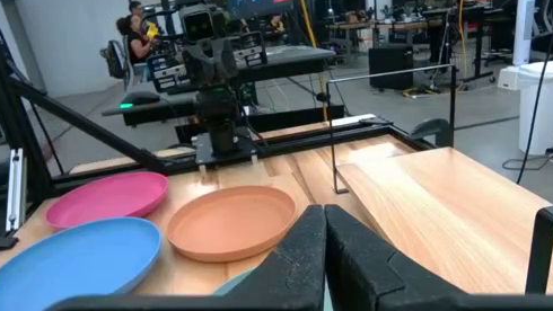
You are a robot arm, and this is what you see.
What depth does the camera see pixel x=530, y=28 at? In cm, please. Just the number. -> 357.7
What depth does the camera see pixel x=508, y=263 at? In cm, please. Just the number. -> 32.3
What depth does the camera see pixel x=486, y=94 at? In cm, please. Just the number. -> 389.2
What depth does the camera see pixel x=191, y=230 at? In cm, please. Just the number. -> 54.4
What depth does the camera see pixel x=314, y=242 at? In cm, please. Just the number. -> 7.9
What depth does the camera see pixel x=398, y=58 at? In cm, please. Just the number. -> 421.9
